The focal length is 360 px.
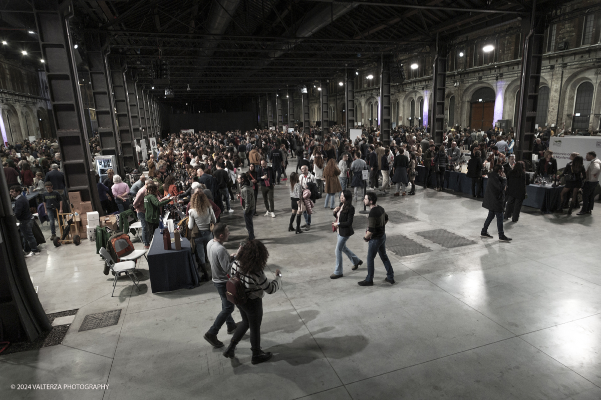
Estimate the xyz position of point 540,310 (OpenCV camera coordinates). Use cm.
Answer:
(347, 160, 516)

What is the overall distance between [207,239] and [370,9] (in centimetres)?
1481

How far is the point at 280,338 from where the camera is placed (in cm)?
471

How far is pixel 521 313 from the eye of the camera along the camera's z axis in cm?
510

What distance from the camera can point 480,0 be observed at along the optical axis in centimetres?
1348

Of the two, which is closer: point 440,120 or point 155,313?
point 155,313

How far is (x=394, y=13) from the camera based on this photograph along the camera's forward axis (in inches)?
617

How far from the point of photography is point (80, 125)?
985 cm

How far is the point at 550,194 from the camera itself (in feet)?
32.6

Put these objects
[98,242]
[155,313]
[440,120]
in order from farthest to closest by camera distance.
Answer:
[440,120], [98,242], [155,313]

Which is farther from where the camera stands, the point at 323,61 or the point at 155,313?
the point at 323,61

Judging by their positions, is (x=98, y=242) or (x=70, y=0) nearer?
(x=98, y=242)

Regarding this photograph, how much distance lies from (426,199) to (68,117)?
1123cm

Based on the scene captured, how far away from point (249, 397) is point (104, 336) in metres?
2.48

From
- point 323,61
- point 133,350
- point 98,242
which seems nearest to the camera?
point 133,350

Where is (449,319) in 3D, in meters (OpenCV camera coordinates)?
(2.10, 1.69, 5.02)

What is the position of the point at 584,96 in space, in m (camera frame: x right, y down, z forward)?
(17.44, -6.38, 21.84)

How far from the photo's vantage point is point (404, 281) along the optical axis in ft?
20.5

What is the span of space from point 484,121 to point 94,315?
1236 inches

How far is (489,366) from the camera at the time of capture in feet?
13.3

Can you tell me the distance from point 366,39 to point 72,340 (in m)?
17.9

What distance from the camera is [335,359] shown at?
4.26 meters

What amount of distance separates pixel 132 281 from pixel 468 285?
19.6 ft
